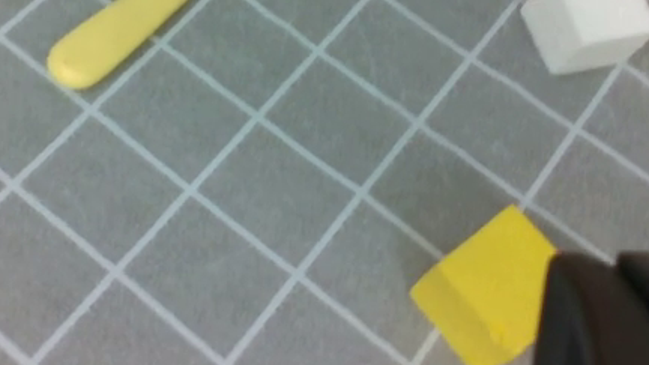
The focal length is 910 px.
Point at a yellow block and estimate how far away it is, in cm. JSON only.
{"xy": [481, 293], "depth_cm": 30.8}
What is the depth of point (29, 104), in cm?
36.5
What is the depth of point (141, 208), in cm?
34.9
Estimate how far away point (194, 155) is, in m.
0.362
